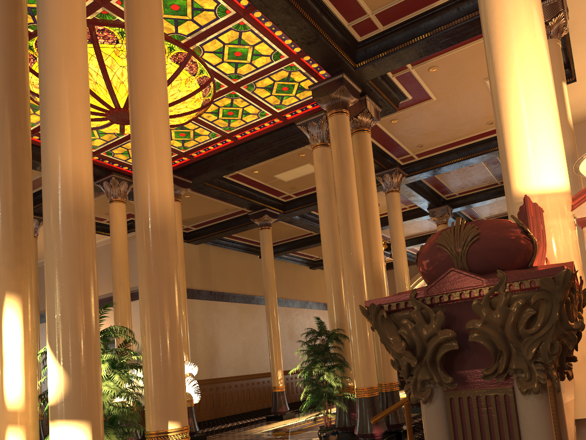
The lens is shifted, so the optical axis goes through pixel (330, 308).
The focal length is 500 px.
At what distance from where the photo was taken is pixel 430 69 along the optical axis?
8611 mm

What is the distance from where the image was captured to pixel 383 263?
8586 mm

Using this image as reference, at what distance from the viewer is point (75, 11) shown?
3899 millimetres

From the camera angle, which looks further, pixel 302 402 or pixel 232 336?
pixel 302 402

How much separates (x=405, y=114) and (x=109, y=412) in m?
8.27

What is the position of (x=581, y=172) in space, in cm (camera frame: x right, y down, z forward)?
(104, -58, 210)

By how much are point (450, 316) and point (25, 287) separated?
13.4 ft

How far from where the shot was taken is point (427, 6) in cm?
707

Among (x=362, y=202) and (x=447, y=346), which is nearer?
(x=447, y=346)

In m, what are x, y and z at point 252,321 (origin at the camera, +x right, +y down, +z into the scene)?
(-3.04, 0.47, 19.07)

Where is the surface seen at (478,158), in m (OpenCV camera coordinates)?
(3.52, -3.65, 12.13)

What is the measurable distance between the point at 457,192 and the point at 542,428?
15260 mm

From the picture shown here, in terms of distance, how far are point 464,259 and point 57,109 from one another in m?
3.75

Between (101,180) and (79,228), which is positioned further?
(101,180)

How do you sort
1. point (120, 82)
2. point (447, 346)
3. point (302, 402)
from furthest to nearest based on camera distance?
point (302, 402) → point (120, 82) → point (447, 346)

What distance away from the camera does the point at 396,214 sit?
12.1 m

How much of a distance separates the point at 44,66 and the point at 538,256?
150 inches

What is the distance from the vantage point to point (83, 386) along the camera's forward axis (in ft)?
11.6

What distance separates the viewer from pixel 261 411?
1771cm

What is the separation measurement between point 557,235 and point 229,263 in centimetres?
1649

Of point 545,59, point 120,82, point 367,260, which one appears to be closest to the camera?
point 545,59

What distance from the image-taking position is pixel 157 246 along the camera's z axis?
14.2 ft

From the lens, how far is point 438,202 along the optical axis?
15.8m
